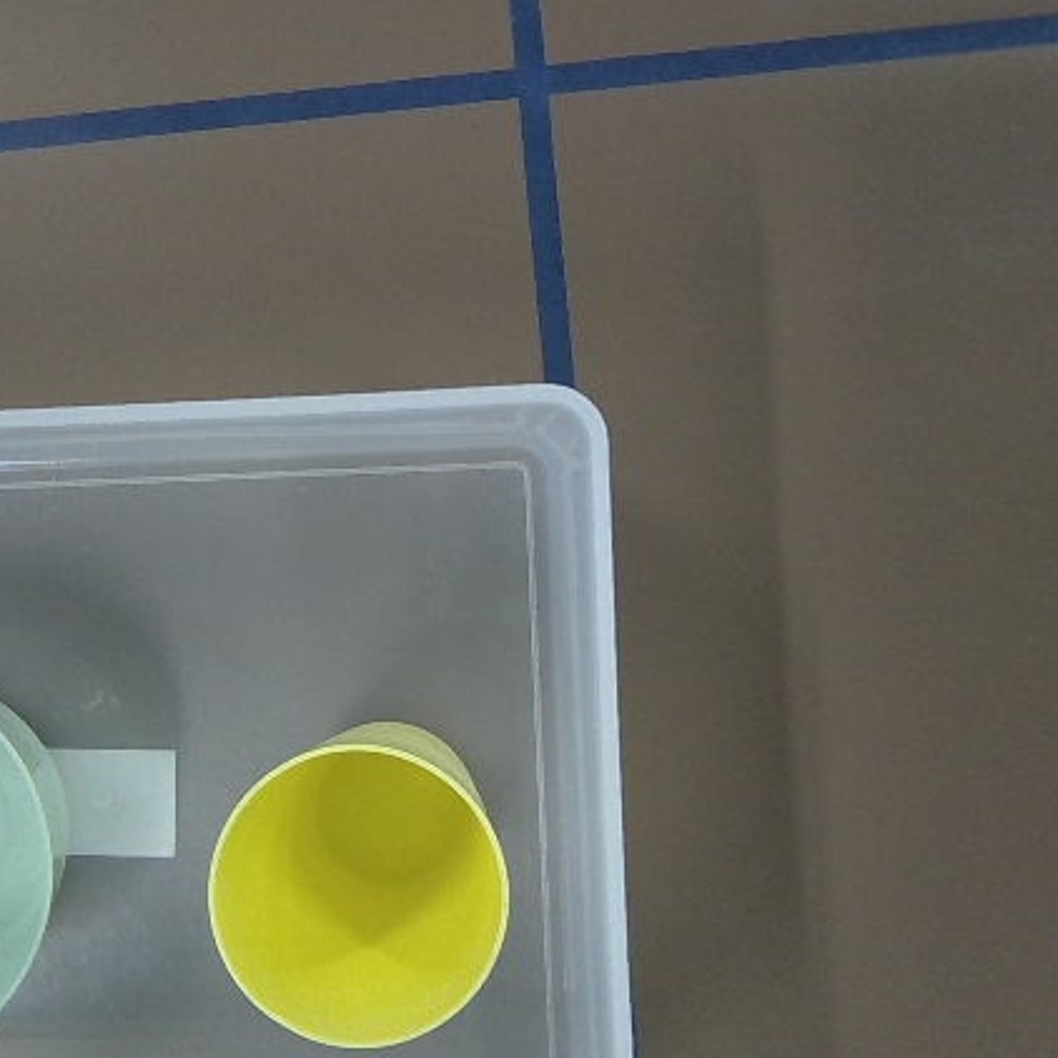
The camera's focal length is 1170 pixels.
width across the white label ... 3.6 centimeters
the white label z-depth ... 38.2 centimeters
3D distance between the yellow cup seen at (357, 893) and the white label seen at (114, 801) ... 8.7 centimeters
